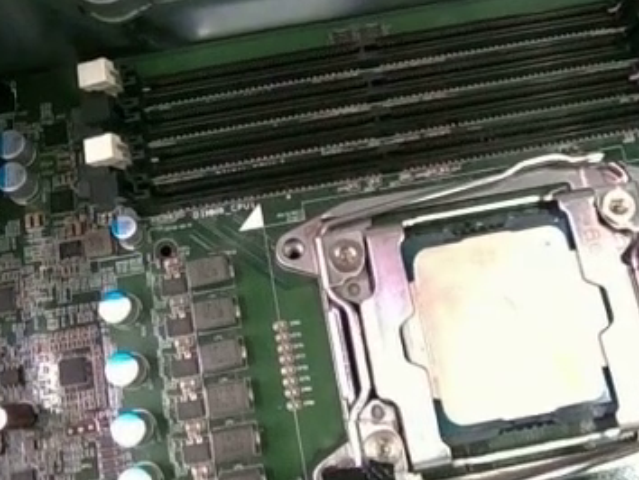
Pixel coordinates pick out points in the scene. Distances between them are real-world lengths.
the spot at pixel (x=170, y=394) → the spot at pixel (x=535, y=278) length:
9.3 cm
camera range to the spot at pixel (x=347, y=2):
19.5 cm
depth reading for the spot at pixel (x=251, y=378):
17.6 cm
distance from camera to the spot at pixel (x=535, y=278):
17.3 cm
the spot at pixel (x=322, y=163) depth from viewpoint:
18.5 cm
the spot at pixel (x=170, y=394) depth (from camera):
17.6 cm
